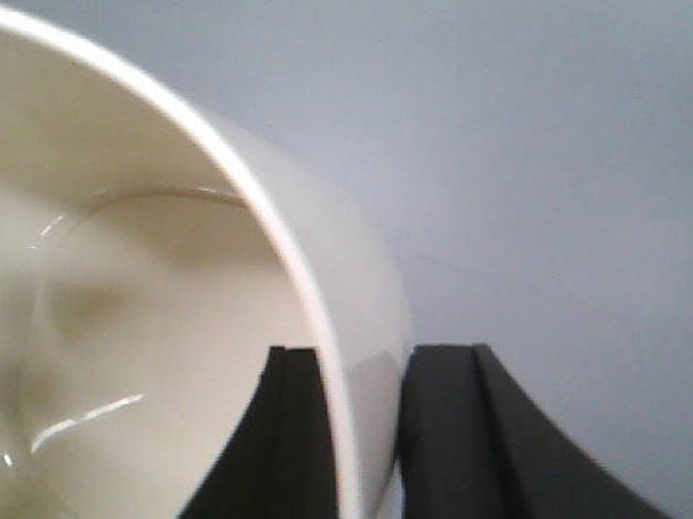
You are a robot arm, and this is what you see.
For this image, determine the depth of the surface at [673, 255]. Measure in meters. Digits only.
1.18
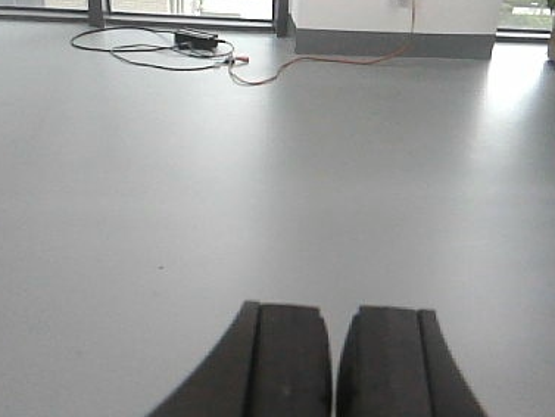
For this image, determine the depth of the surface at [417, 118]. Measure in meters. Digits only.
2.62
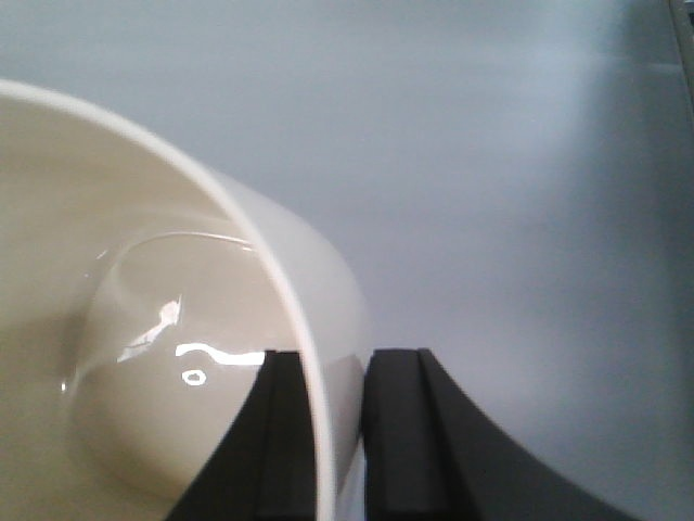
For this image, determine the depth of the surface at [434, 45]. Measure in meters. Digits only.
1.71
